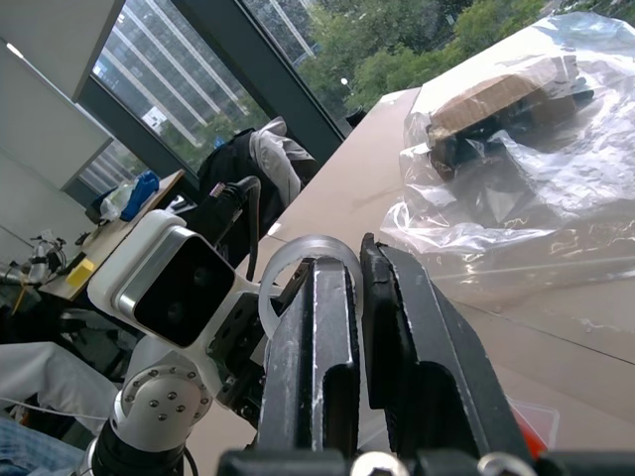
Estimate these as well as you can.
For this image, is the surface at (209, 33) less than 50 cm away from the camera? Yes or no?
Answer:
no
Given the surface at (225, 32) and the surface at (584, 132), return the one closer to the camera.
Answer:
the surface at (584, 132)
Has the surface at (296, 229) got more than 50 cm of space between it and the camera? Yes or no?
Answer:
yes
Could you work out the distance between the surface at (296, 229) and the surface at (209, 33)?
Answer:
approx. 83.3 cm
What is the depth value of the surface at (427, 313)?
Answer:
approx. 6.8 cm
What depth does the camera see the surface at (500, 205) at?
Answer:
approx. 34.5 cm
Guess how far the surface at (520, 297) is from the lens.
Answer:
approx. 30.0 cm
